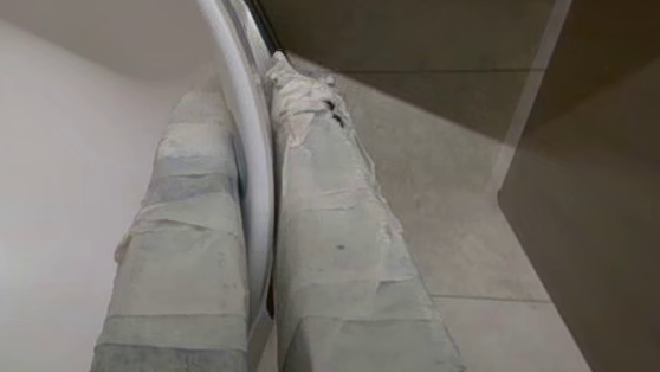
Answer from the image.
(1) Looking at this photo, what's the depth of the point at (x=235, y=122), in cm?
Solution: 11.0cm, roughly.
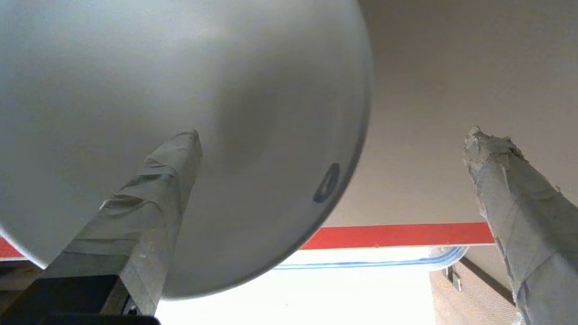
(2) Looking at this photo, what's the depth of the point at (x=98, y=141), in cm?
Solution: 13.3cm, roughly.
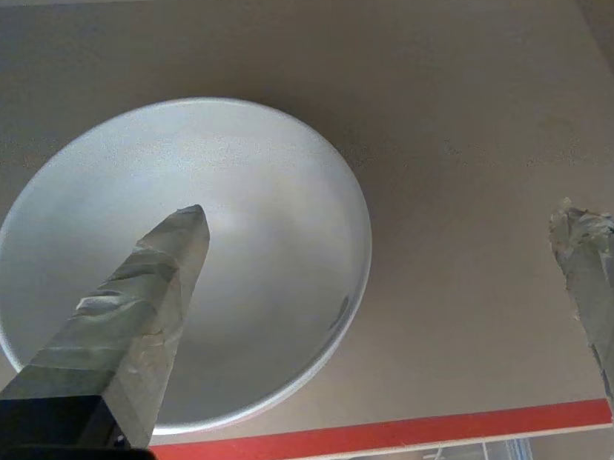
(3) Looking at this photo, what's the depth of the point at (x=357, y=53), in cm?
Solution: 28.9cm, roughly.
